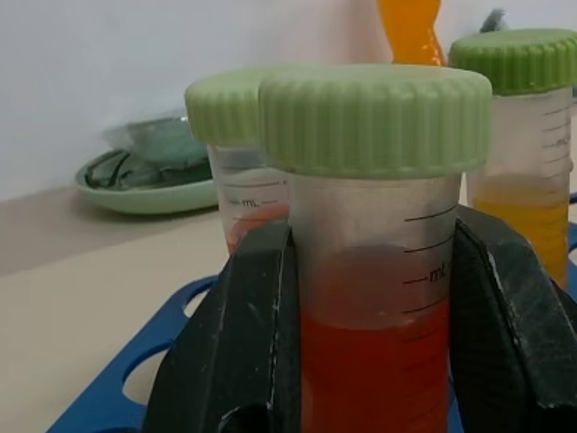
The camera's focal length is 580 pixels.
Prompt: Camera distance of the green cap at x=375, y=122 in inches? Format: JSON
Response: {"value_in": 2.7}

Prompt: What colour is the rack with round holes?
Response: Blue

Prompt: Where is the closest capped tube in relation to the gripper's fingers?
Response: It is between the two gripper fingers.

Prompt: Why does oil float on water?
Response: Oil is less dense than water and does not mix with it.

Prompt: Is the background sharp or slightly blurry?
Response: Slightly blurry

